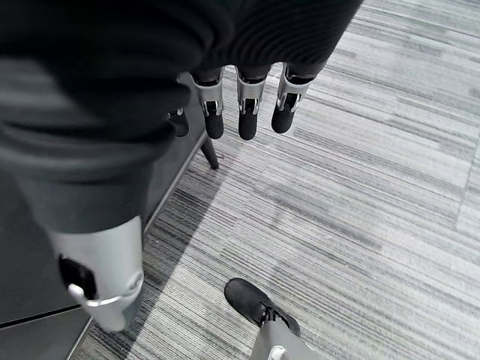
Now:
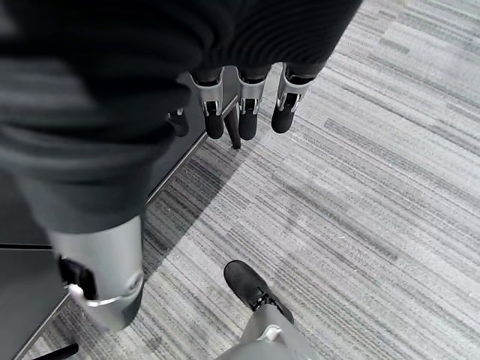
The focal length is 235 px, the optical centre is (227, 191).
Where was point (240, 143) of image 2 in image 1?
[217, 163]
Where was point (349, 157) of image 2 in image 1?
[321, 161]
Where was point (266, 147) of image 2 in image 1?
[243, 163]
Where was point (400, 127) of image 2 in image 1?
[360, 125]
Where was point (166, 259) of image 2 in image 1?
[162, 293]
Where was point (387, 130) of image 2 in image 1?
[349, 130]
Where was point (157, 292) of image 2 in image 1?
[159, 330]
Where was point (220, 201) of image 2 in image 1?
[208, 223]
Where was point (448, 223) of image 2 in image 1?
[420, 206]
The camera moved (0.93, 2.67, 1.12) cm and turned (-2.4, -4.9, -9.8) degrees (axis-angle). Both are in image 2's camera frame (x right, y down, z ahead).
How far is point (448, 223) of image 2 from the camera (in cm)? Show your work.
In image 1: (420, 206)
Lens distortion: small
Corrected for the turn = (420, 206) rotated by (2.4, 4.9, 9.8) degrees = (450, 234)
Parallax in y = 234 - 223 = 11 px
Pixels from centre = 234 - 191 = 43 px
Depth = (focal length × move down - pixels from centre × move ahead) / parallax = (235 × 2.67 - 43 × 1.12) / 11 = (627.45 - 48.16) / 11 = 579.29 / 11 = 52.7 cm
